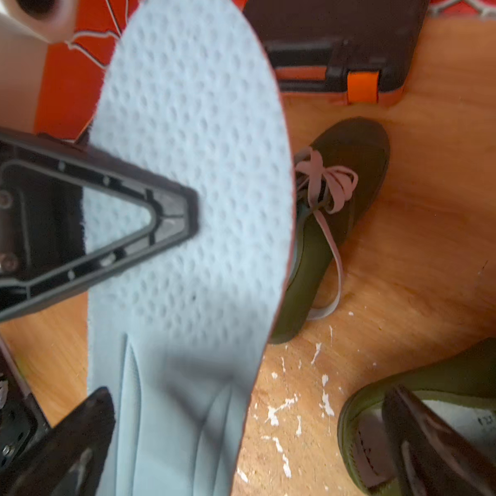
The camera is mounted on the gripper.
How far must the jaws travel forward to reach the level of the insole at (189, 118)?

1.6 in in the pointing direction.

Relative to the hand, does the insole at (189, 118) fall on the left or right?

I'm going with left.

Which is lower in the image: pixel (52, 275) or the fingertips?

In the image, the fingertips appear lower than pixel (52, 275).

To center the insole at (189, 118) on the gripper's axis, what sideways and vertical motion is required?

It's 0.9 in to the left and 3.2 in up in the gripper's frame.

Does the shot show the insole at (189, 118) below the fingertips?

No.

